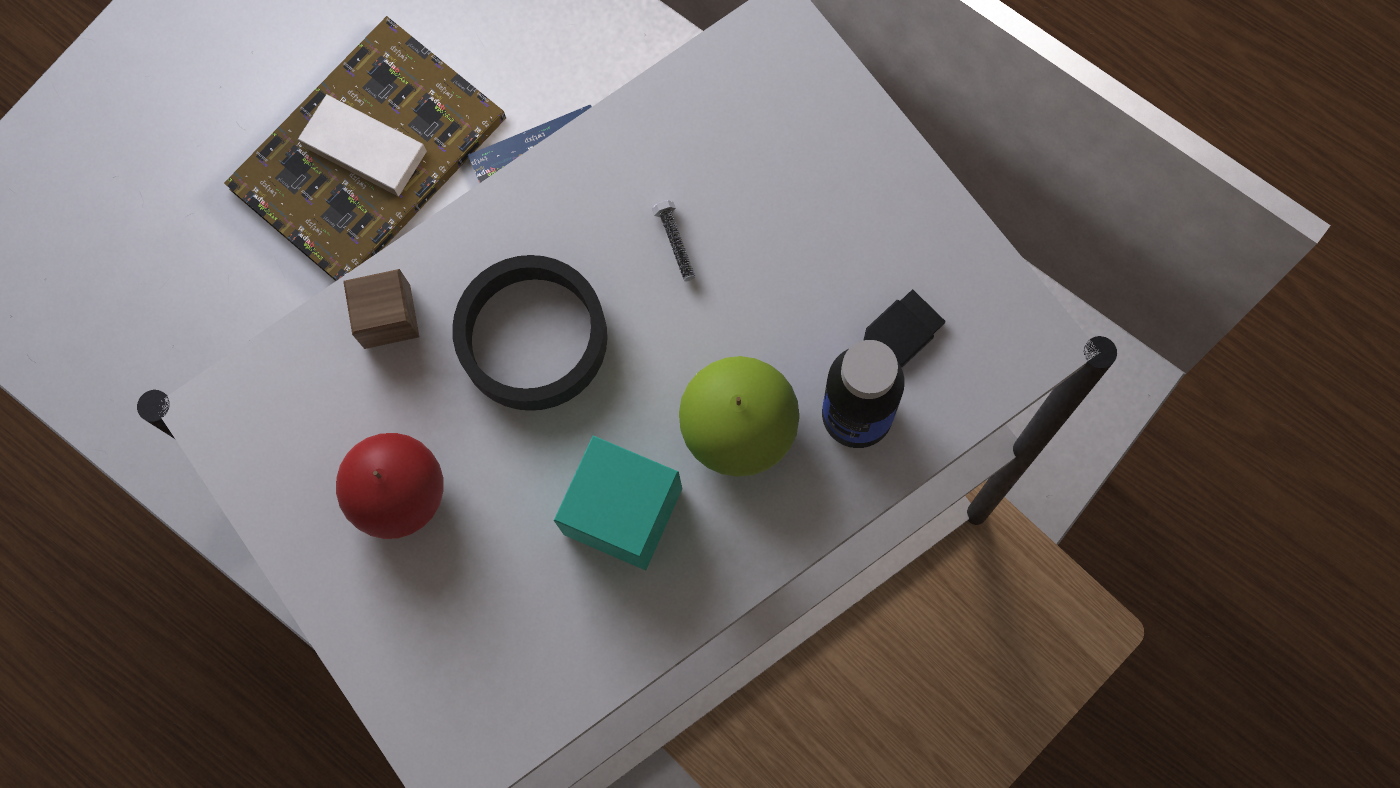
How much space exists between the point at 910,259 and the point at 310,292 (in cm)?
80.6

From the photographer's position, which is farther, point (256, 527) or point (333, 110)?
point (333, 110)

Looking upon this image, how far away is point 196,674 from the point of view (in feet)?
7.521

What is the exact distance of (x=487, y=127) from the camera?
1658 millimetres

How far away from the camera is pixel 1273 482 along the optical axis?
2.310 meters

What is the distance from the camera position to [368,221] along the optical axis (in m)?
1.637

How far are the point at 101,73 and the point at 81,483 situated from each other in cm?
84.7

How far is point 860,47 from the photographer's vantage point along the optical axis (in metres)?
1.646

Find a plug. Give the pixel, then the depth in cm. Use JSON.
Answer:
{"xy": [905, 327], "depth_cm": 100.3}

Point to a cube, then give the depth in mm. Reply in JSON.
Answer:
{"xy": [619, 502], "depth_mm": 936}

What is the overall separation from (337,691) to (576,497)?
57.24 inches

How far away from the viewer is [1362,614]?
2.262 metres

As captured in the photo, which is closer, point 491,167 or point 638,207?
point 638,207

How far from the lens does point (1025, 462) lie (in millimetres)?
1277

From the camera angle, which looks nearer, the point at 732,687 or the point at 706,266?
the point at 706,266

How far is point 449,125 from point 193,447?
72.0 cm

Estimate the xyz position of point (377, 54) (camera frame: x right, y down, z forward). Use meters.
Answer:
(-0.328, -0.346, 1.680)

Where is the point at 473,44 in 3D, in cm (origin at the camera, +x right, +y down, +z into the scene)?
(-23.3, -36.0, 169.9)

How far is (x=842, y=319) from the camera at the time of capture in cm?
101.4
